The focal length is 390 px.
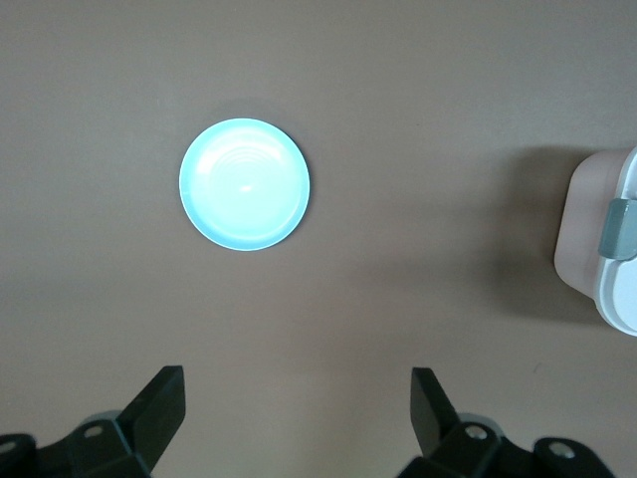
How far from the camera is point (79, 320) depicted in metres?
0.606

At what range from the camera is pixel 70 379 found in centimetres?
62.5

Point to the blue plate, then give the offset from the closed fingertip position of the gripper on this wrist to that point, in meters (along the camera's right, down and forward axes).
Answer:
(243, 184), offset (-0.102, -0.146, 0.390)

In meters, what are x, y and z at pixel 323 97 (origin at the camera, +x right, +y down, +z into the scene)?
(0.003, -0.204, 0.538)

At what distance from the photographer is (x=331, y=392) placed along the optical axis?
0.619 m

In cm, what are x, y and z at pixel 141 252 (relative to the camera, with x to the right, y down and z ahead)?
(-27.3, 1.4, 58.4)

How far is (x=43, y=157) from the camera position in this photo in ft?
1.842

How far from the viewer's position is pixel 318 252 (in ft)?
1.897

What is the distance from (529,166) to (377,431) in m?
0.473

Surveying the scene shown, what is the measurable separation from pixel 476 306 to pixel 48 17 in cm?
73.8

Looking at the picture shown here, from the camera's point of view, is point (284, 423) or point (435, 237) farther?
point (284, 423)

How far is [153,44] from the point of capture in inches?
20.89

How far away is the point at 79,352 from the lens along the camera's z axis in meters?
0.615

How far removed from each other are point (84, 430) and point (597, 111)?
66.5cm

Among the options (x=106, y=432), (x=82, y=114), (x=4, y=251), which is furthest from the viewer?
(x=4, y=251)

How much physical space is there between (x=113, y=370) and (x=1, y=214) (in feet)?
0.963

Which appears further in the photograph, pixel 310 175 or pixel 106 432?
pixel 310 175

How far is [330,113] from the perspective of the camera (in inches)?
21.34
